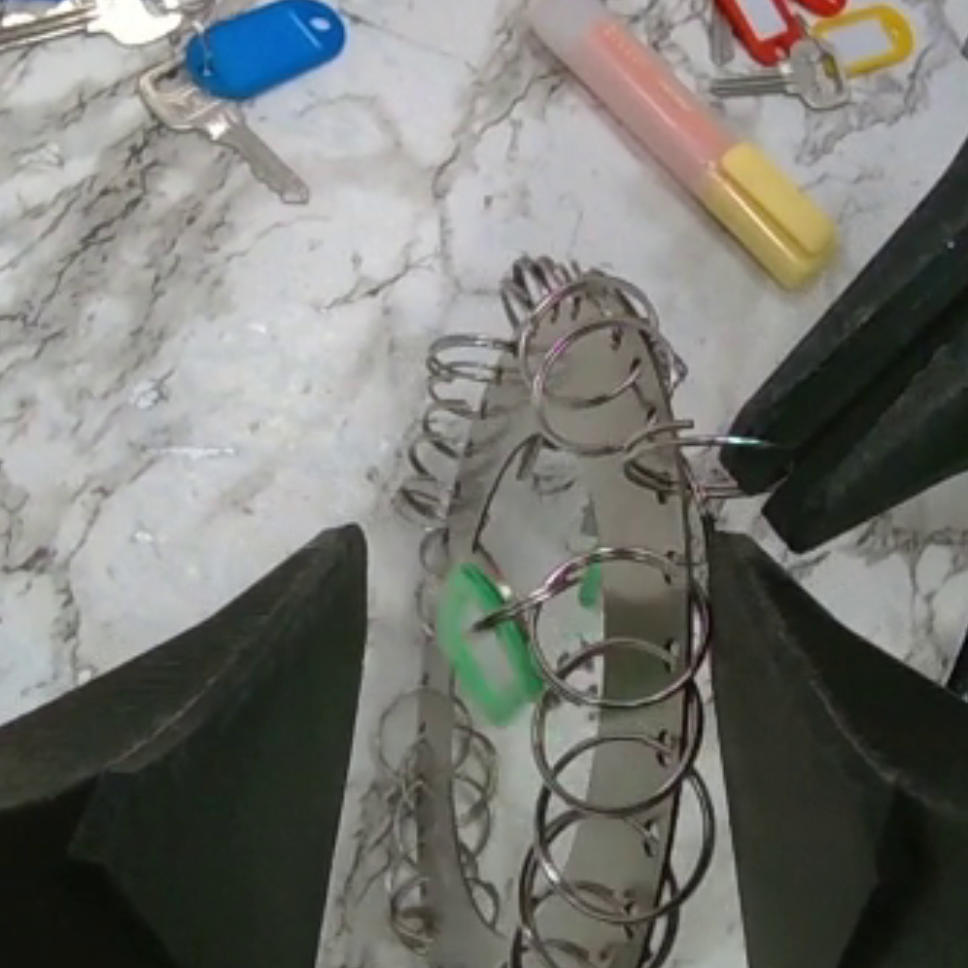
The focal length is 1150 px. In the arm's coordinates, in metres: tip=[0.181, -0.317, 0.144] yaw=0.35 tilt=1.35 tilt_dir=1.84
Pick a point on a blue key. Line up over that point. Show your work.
Blue key: pixel (275, 42)
Where the gripper would land: (368, 736)
Error right in the picture ≈ -0.043 m
Error up in the picture ≈ 0.183 m
Picture right, in the arm's axes = (cos(yaw), sin(yaw)) = (cos(0.35), sin(0.35)) = (0.939, 0.343)
Picture up, in the arm's axes = (-sin(yaw), cos(yaw)) = (-0.343, 0.939)
Move = error right × picture right + error up × picture up = -0.043 × (0.939, 0.343) + 0.183 × (-0.343, 0.939) = (-0.103, 0.157) m
Goal = tip + move = (0.181, -0.317) + (-0.103, 0.157) = (0.078, -0.160) m
Distance to move = √((-0.103)² + 0.157²) = 0.188 m
Lined up before moving (within 0.02 m)? 0.188 ≥ 0.02, so no
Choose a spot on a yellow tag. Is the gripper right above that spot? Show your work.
Yellow tag: pixel (873, 36)
Where the gripper would land: (368, 736)
Error right in the picture ≈ 0.158 m
Error up in the picture ≈ 0.252 m
Picture right, in the arm's axes = (cos(yaw), sin(yaw)) = (cos(0.35), sin(0.35)) = (0.939, 0.343)
Picture up, in the arm's axes = (-sin(yaw), cos(yaw)) = (-0.343, 0.939)
Move = error right × picture right + error up × picture up = 0.158 × (0.939, 0.343) + 0.252 × (-0.343, 0.939) = (0.062, 0.291) m
Goal = tip + move = (0.181, -0.317) + (0.062, 0.291) = (0.243, -0.026) m
Distance to move = √(0.062² + 0.291²) = 0.298 m
Lined up (within 0.02 m)? 0.298 ≥ 0.02, so no
